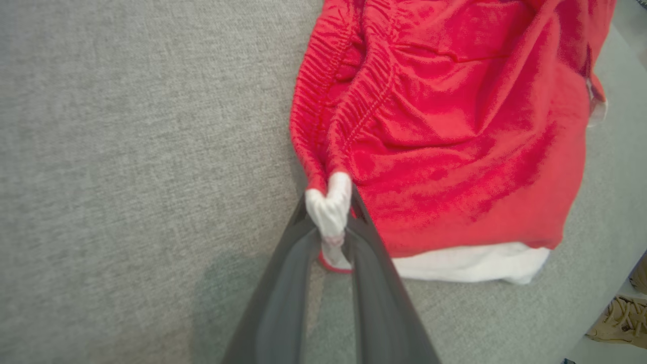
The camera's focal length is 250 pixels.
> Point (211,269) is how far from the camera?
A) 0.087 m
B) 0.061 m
A
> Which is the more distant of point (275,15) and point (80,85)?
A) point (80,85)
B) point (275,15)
B
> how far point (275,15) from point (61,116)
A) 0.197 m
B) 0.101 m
B
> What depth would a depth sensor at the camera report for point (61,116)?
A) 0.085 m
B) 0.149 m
A
